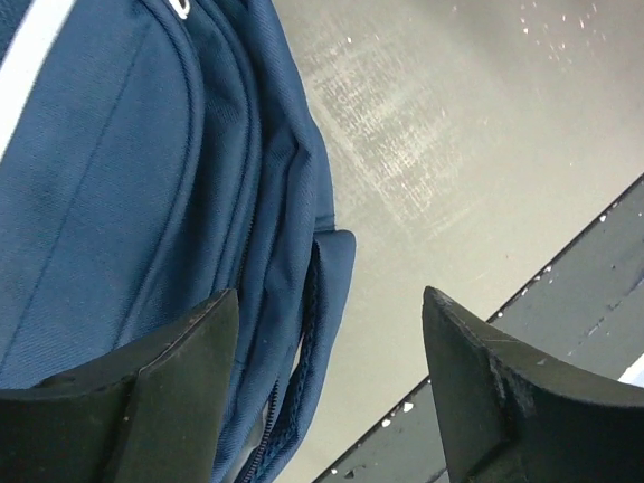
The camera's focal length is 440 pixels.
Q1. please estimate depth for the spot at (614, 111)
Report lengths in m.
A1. 0.285

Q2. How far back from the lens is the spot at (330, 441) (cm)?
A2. 27.0

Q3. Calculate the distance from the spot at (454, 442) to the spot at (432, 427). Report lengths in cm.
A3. 19.7

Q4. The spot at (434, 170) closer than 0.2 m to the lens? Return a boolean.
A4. False

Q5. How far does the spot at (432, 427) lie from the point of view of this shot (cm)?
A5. 28.7

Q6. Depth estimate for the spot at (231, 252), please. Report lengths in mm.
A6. 210

